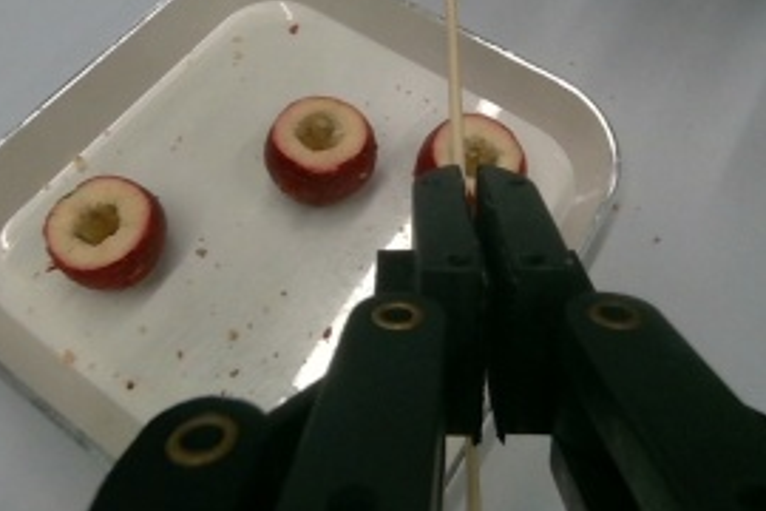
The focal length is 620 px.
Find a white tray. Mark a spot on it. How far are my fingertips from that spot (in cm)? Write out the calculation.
Where the fingertips would meet: pixel (455, 222), depth ≈ 11.4 cm
White tray: pixel (276, 29), depth ≈ 21.3 cm
Forward = object depth - fingertip depth = 21.3 - 11.4 = 9.9 cm
Right of the fingertips ≈ -5.4 cm
Down from the fingertips ≈ -6.0 cm
Total distance = √(forward² + right² + down²) = √(9.9² + (-5.4)² + (-6.0)²) = 12.8 cm
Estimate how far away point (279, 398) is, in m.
0.155
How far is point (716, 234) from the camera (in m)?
0.182
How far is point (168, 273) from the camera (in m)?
0.170
